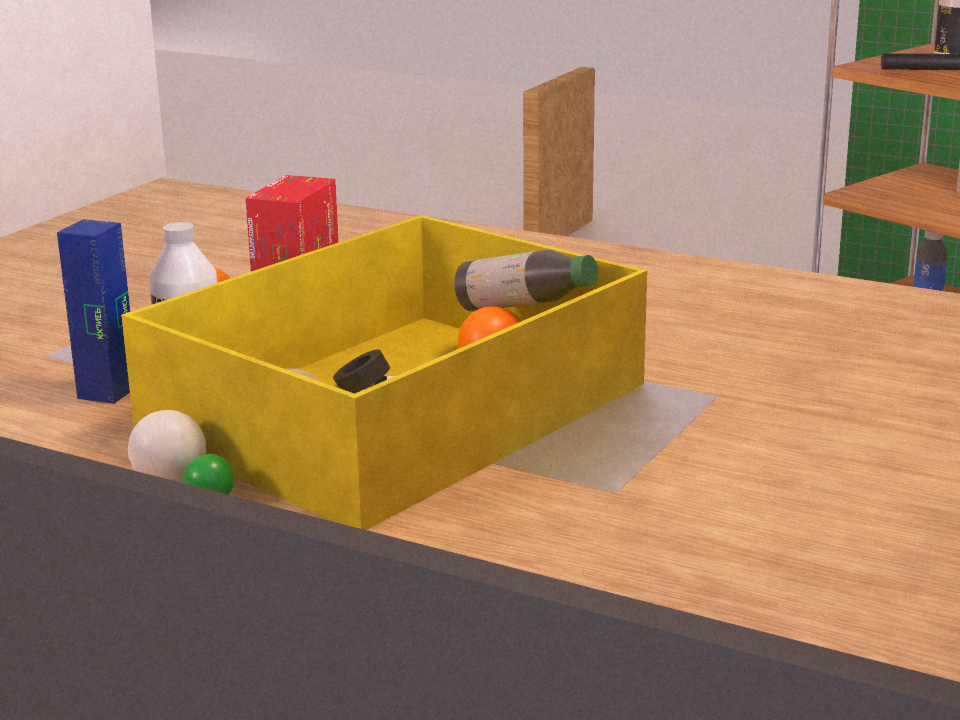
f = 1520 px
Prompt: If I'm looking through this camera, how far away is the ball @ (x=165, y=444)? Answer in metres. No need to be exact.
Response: 1.3 m.

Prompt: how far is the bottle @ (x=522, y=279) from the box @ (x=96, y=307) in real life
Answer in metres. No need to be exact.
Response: 0.4 m.

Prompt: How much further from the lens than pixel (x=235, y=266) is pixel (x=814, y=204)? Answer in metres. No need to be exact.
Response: 2.8 m.

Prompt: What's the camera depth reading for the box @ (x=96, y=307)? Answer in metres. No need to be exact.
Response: 1.5 m.

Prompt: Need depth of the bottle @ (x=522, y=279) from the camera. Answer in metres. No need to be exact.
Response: 1.5 m.

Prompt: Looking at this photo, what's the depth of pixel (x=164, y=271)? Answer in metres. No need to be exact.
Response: 1.5 m.

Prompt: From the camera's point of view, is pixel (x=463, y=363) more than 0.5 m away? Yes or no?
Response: Yes.

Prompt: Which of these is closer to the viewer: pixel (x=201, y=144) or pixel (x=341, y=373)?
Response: Pixel (x=341, y=373).

